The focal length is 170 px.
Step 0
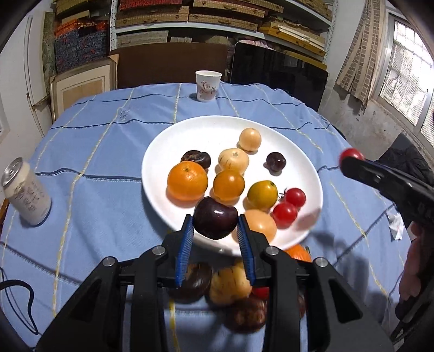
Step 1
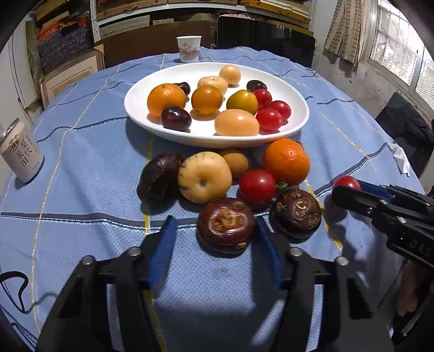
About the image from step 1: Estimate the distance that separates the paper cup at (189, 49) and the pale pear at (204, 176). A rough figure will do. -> My estimate is 44 cm.
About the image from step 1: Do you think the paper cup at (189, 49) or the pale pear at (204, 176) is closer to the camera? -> The pale pear, I think.
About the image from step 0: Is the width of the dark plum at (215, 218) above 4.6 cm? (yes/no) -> No.
